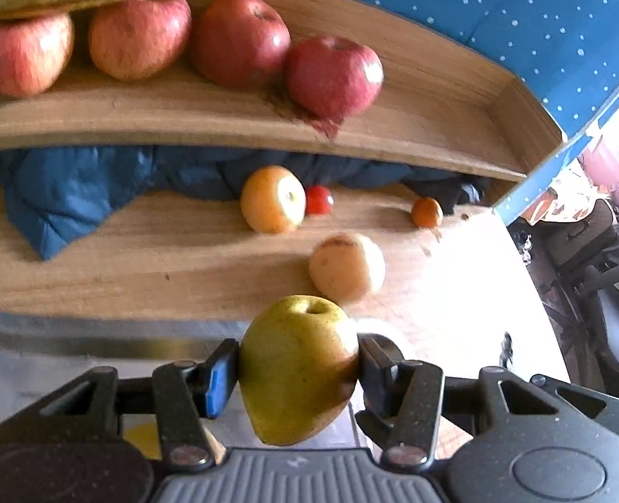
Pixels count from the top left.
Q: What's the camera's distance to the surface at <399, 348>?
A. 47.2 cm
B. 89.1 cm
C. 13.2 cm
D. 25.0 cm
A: D
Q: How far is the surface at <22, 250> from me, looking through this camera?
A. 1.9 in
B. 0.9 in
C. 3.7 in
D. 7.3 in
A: D
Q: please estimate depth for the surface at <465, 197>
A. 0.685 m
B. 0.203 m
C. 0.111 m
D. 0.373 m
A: D
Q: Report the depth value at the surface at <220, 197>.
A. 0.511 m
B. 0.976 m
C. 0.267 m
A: C
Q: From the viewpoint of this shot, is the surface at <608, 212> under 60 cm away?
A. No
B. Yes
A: A
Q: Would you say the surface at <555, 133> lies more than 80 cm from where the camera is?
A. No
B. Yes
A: A
